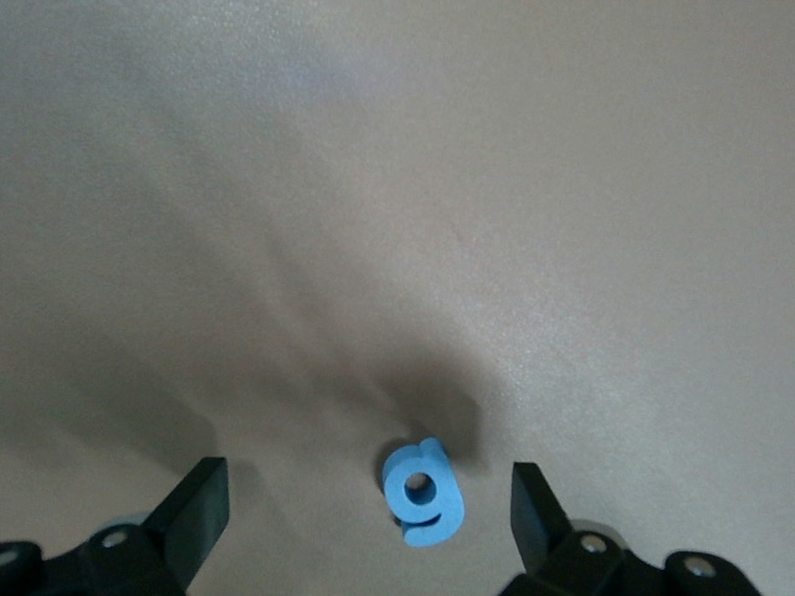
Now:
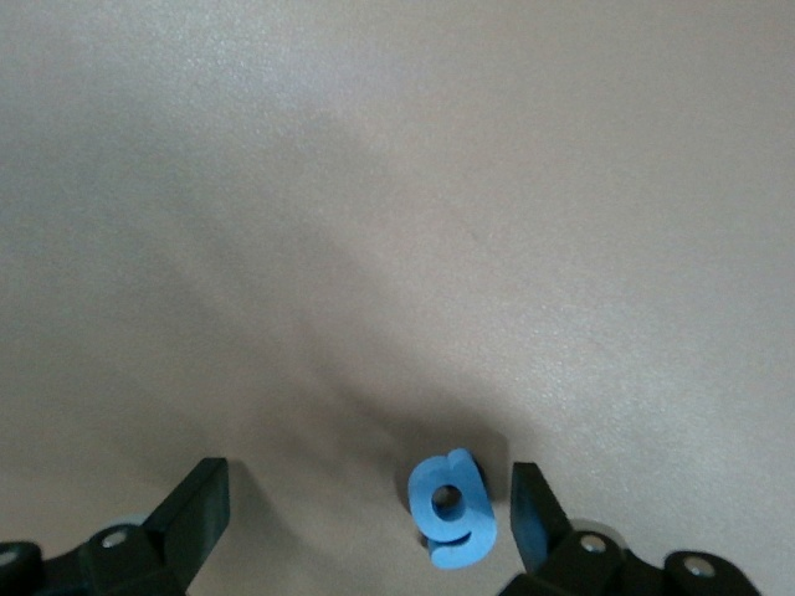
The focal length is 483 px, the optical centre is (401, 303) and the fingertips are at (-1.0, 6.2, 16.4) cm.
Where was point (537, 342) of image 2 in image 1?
[503, 344]
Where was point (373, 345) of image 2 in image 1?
[350, 330]
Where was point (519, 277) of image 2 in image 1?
[496, 281]
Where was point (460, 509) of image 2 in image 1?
[431, 493]
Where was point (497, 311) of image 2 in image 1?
[470, 311]
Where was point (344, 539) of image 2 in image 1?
[322, 515]
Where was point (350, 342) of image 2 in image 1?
[328, 324]
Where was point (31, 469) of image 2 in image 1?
out of view
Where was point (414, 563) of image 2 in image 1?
[387, 541]
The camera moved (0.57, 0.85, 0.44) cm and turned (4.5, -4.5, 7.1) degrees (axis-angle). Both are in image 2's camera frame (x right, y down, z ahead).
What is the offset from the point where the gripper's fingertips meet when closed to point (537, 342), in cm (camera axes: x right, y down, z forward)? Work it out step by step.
In image 1: (503, 344)
Lens distortion: small
Without the rotation = (503, 344) rotated by (-4.5, 4.5, -7.1) degrees = (551, 368)
Shift in y = 368 - 342 = 26 px
Pixels from centre = 368 - 303 = 65 px
Depth = (focal length * move down - pixels from centre * move ahead) / shift = (483 * 0.85 - 65 * 0.44) / 26 = (410.55 - 28.6) / 26 = 381.95 / 26 = 14.7 cm
Right of the camera = (x - centre x) * depth / focal length = (537 - 401) * 14.7 / 483 = 4.1 cm
Down from the camera = (y - centre y) * depth / focal length = (342 - 303) * 14.7 / 483 = 1.2 cm
Offset = (right, down, depth) - fingertips = (4.1, 1.2, 14.7) - (-1.0, 6.2, 16.4) = (5.1, -5.0, -1.7) cm
Between the fingers? no
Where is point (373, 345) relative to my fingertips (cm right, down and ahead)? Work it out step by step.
In image 1: (350, 330)
Lens distortion: small
Without the rotation = (350, 330) rotated by (-4.5, 4.5, -7.1) degrees = (394, 372)
Shift in y = 372 - 345 = 27 px
Pixels from centre = 372 - 303 = 69 px
Depth = (focal length * move down - pixels from centre * move ahead) / shift = (483 * 0.85 - 69 * 0.44) / 27 = (410.55 - 30.36) / 27 = 380.19 / 27 = 14.1 cm
Right of the camera = (x - centre x) * depth / focal length = (373 - 401) * 14.1 / 483 = -0.8 cm
Down from the camera = (y - centre y) * depth / focal length = (345 - 303) * 14.1 / 483 = 1.2 cm
Offset = (right, down, depth) - fingertips = (-0.8, 1.2, 14.1) - (-1.0, 6.2, 16.4) = (0.2, -5.0, -2.3) cm
Between the fingers? no
